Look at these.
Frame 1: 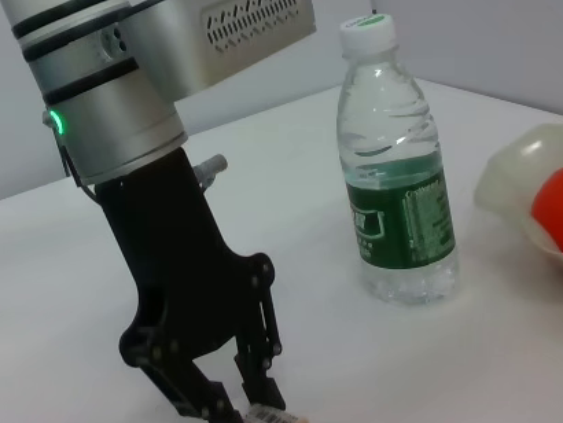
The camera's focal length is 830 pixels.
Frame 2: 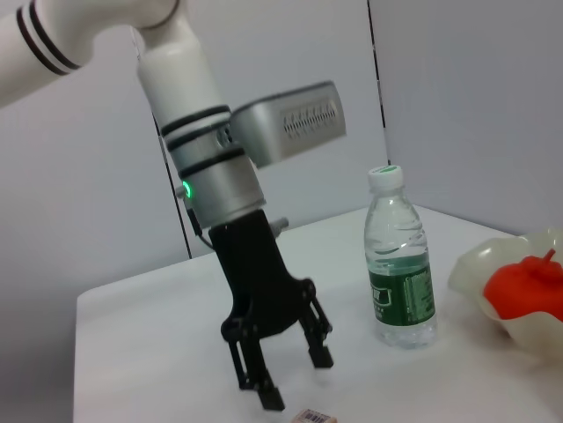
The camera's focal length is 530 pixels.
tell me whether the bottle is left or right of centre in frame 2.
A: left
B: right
B: right
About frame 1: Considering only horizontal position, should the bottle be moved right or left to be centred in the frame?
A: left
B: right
A: left
